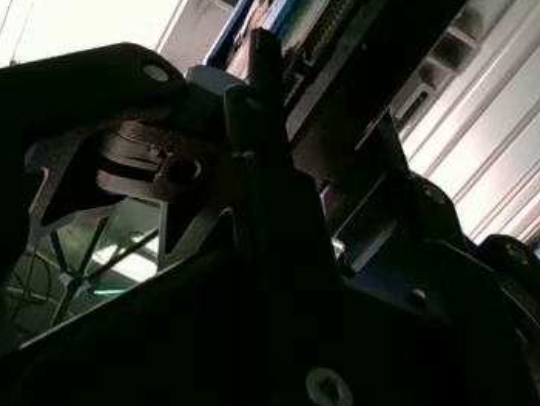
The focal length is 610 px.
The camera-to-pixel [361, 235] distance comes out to 13.0 cm.
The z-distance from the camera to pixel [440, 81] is 47.6 cm.
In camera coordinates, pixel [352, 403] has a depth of 7.0 cm.
